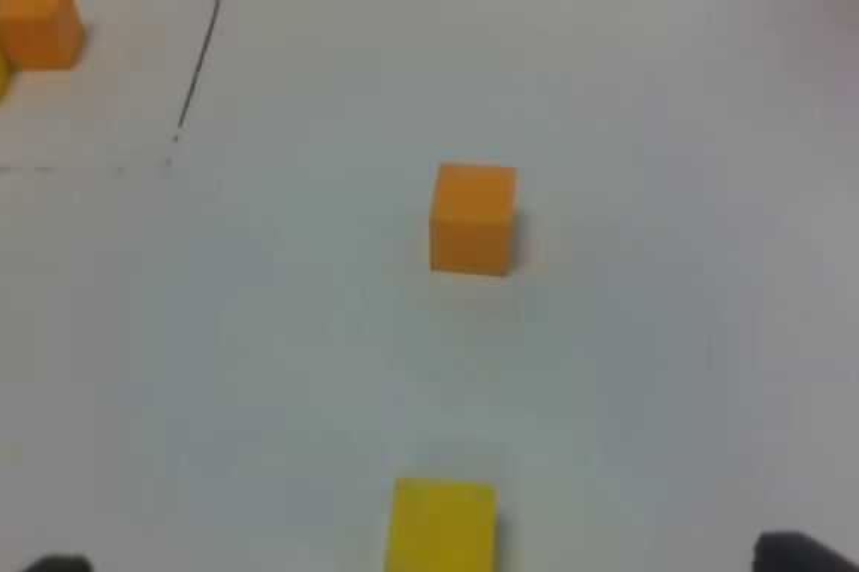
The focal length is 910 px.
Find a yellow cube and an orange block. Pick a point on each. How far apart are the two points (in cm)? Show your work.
Yellow cube: at (438, 566), depth ≈ 31.1 cm
Orange block: at (472, 208), depth ≈ 41.6 cm
Gap across the image ≈ 14.2 cm
Depth gap = 41.6 − 31.1 = 10.5 cm
Distance = √(gap across the image² + depth gap²) = √(14.2² + 10.5²) = 17.7 cm
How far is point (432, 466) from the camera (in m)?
0.381
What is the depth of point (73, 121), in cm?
52.1
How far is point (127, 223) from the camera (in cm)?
47.1
